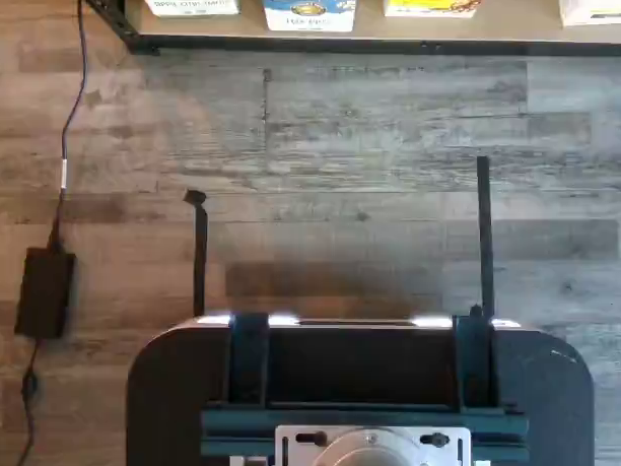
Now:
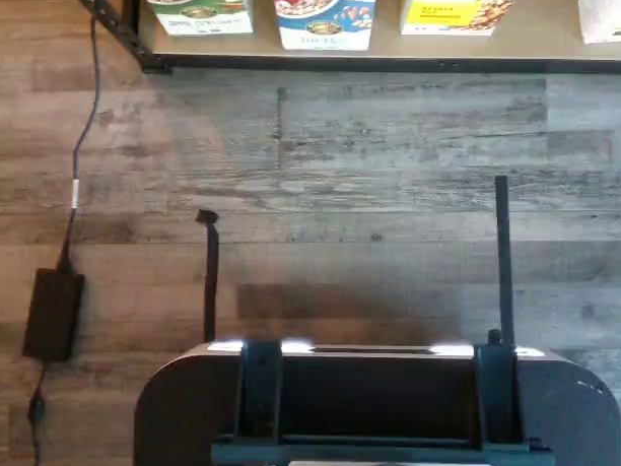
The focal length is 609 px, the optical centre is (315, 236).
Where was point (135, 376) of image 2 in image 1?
[127, 351]
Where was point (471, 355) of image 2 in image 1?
[449, 326]
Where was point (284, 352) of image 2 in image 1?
[271, 325]
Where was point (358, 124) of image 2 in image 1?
[343, 105]
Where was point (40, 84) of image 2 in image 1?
[27, 65]
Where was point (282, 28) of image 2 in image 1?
[267, 9]
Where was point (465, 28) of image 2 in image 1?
[447, 11]
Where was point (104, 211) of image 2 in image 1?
[93, 191]
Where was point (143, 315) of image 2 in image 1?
[133, 293]
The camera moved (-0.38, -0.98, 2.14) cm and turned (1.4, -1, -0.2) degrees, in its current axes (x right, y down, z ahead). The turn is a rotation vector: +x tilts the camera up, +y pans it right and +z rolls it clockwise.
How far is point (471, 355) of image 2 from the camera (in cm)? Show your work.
Match in image 1: (449, 326)
Lens distortion: small
Without the rotation = (449, 326) rotated by (-1.4, 1, 0.2) degrees = (460, 342)
Disparity in y = 342 - 355 = -13 px
Pixels from centre = 342 - 236 = 106 px
Depth = (focal length × move down - pixels from centre × move ahead) / disparity = (609 × (-0.98) - 106 × 2.14) / (-13) = (-596.82 - 226.84) / (-13) = -823.66 / (-13) = 63.4 cm
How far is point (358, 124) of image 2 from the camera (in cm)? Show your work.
Match in image 1: (343, 105)
Lens distortion: small
Without the rotation = (343, 105) rotated by (-1.4, 1, 0.2) degrees = (354, 120)
Disparity in x = 354 - 358 = -4 px, too small to triangulate
Estimated depth ≈ 97.2 cm
